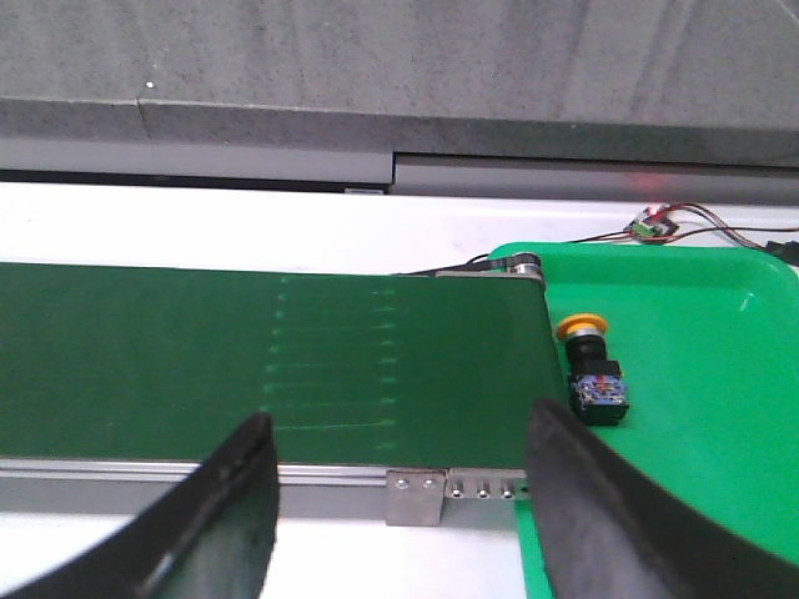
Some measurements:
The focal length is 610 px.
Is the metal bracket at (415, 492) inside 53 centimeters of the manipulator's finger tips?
yep
